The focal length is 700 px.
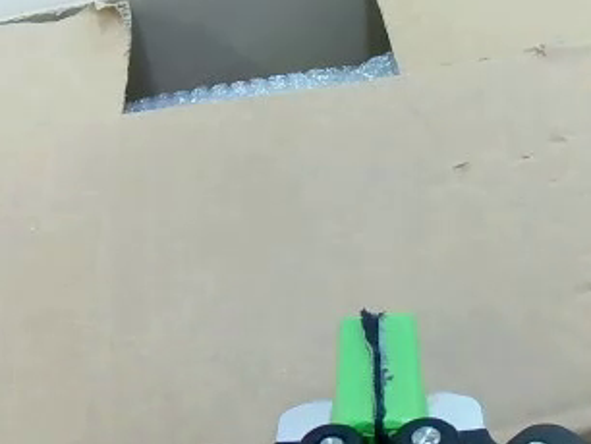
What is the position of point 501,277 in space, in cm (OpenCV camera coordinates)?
(5.5, 1.5, 18.1)

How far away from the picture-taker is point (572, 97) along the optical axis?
0.215m

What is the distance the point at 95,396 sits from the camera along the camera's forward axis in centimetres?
17.2

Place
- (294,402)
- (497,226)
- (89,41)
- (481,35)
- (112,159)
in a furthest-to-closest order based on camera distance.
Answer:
(89,41)
(481,35)
(112,159)
(497,226)
(294,402)

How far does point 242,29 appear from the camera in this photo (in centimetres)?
34.8

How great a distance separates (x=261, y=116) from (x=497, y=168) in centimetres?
7.6

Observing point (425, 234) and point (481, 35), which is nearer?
point (425, 234)

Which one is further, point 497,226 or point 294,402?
point 497,226

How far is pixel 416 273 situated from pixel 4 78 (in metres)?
0.211

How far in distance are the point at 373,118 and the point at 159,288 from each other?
85mm

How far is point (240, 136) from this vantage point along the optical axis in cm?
21.8

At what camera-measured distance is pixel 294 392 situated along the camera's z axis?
0.170 meters

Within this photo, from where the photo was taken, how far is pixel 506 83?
0.220 meters

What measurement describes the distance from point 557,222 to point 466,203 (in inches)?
1.06

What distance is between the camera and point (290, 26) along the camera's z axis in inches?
13.71

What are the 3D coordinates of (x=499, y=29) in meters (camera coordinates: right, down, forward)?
(0.082, -0.077, 0.266)

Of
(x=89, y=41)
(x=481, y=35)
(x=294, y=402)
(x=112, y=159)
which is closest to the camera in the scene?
(x=294, y=402)

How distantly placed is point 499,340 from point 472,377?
1.2 cm

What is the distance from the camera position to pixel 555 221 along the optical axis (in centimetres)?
18.9

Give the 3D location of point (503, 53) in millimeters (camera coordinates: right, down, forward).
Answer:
(81, -65, 259)

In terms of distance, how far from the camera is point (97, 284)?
192 millimetres

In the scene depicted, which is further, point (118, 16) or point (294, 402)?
point (118, 16)

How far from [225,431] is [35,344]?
0.193 ft
